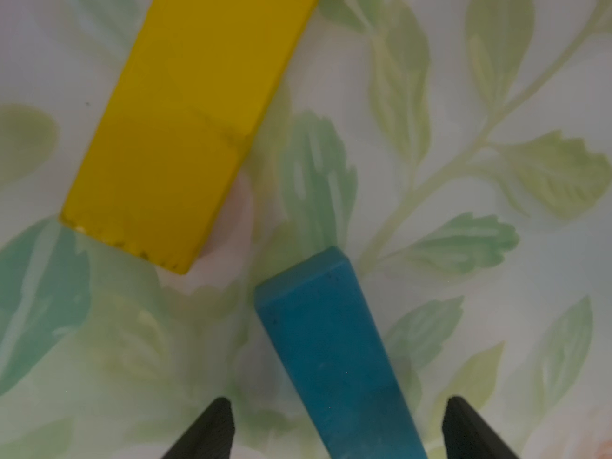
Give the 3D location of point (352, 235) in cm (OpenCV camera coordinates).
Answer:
(1.6, 0.2, 10.3)

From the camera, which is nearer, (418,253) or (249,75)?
(249,75)

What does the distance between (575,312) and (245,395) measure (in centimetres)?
13.8

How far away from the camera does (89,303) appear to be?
0.097 m

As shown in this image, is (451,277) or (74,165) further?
(451,277)

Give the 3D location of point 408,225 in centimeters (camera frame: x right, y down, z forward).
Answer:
(3.6, -0.1, 10.5)

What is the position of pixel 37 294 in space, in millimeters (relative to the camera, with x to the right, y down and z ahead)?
(-73, 16, 95)

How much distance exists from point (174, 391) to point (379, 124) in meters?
0.102

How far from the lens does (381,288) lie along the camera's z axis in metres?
0.108

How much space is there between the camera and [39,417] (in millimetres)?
102

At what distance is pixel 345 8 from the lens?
0.088m

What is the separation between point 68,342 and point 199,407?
41 millimetres

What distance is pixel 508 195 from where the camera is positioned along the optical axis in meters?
0.109

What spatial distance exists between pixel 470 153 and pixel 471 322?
0.200ft

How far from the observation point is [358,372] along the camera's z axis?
0.306ft

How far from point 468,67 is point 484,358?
0.105m

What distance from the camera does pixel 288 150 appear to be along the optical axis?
0.310 feet

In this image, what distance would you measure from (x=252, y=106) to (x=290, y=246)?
0.040m

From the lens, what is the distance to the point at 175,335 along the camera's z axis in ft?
0.327

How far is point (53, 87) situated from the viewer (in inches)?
3.25
